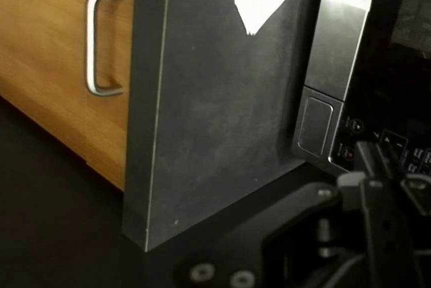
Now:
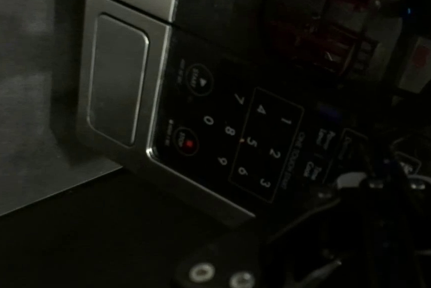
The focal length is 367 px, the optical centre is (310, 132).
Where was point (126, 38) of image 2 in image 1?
[321, 107]
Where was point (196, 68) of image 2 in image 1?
[355, 120]
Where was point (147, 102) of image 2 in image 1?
[330, 135]
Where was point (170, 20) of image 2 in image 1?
[344, 100]
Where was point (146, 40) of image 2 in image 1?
[331, 108]
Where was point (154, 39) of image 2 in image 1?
[336, 108]
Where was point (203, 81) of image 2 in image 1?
[358, 126]
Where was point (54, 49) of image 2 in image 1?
[283, 110]
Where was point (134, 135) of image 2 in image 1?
[322, 151]
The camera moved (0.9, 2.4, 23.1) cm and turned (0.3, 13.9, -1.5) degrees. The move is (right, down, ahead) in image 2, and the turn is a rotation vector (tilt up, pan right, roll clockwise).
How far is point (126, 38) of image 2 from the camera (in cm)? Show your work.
In image 1: (321, 107)
Lens distortion: small
With the camera's turn undone = (321, 107) rotated by (-0.3, -13.9, 1.5) degrees = (231, 108)
Shift in x = 231 - 126 = 105 px
Pixels from centre = 231 - 310 = -79 px
Depth = (focal length × move right - pixels from centre × move ahead) / shift = (367 × 0.9 - (-79) × 23.1) / 105 = (330.3 - (-1824.9)) / 105 = 2155.2 / 105 = 20.5 cm
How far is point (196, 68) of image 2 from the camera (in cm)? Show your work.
In image 1: (355, 120)
Lens distortion: small
With the camera's turn undone = (355, 120) rotated by (-0.3, -13.9, 1.5) degrees = (266, 122)
Shift in x = 266 - 196 = 70 px
Pixels from centre = 266 - 310 = -44 px
Depth = (focal length × move right - pixels from centre × move ahead) / shift = (367 × 0.9 - (-44) × 23.1) / 70 = (330.3 - (-1016.4)) / 70 = 1346.7 / 70 = 19.2 cm
